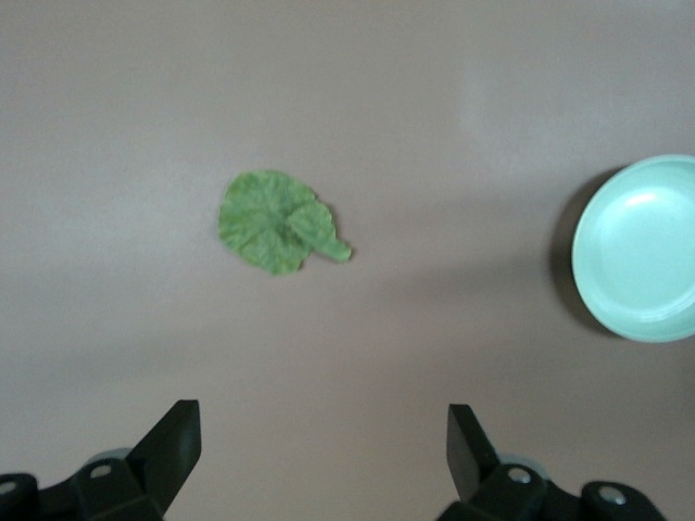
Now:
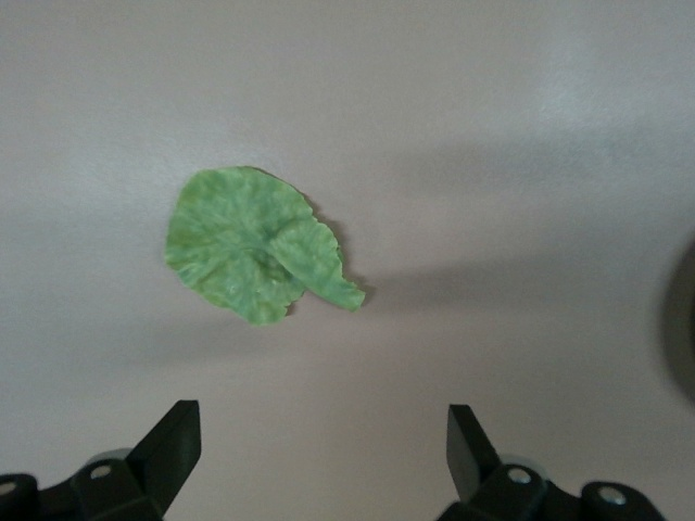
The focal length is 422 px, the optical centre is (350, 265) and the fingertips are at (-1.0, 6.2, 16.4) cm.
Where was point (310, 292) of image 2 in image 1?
[314, 252]
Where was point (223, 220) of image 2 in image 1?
[255, 206]
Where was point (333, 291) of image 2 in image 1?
[330, 249]
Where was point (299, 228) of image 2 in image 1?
[306, 208]
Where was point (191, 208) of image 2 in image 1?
[234, 199]
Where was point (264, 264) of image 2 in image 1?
[283, 234]
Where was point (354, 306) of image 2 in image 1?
[344, 259]
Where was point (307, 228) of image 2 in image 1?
[312, 208]
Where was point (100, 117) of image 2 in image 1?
[173, 142]
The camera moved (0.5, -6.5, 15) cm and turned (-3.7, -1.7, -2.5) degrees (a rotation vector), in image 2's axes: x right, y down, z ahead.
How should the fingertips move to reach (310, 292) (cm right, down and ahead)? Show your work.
Same point in image 1: (314, 252)
Lens distortion: small
With the camera's turn undone = (314, 252) rotated by (3.7, 1.7, 2.5) degrees = (328, 223)
Parallax in y = 223 − 292 = -69 px
Pixels from centre = 223 − 265 = -42 px
Depth = (focal length × move down − pixels from centre × move ahead) / parallax = (422 × (-6.5) − (-42) × 15) / (-69) = (-2743 − (-630)) / (-69) = -2113 / (-69) = 30.6 cm
Right of the camera = (x − centre x) × depth / focal length = (310 − 350) × 30.6 / 422 = -2.9 cm
Down from the camera = (y − centre y) × depth / focal length = (292 − 265) × 30.6 / 422 = 2.0 cm
From the fingertips = (right, down, depth) − fingertips = (-2.9, 2.0, 30.6) − (-1.0, 6.2, 16.4) = (-1.9, -4.2, 14.2) cm
Would closing now pinch that exact spot? no
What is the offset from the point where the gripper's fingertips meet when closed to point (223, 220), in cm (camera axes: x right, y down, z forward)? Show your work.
Same point in image 1: (255, 206)
Lens distortion: small
With the camera's turn undone = (255, 206) rotated by (3.7, 1.7, 2.5) degrees = (270, 175)
Parallax in x = 270 − 223 = 47 px
Pixels from centre = 270 − 350 = -80 px
Depth = (focal length × move right − pixels from centre × move ahead) / parallax = (422 × 0.5 − (-80) × 15) / 47 = (211 − (-1200)) / 47 = 1411 / 47 = 30.0 cm
Right of the camera = (x − centre x) × depth / focal length = (223 − 350) × 30.0 / 422 = -9.0 cm
Down from the camera = (y − centre y) × depth / focal length = (220 − 265) × 30.0 / 422 = -3.2 cm
From the fingertips = (right, down, depth) − fingertips = (-9.0, -3.2, 30.0) − (-1.0, 6.2, 16.4) = (-8.0, -9.4, 13.6) cm
Would closing now pinch that exact spot? no
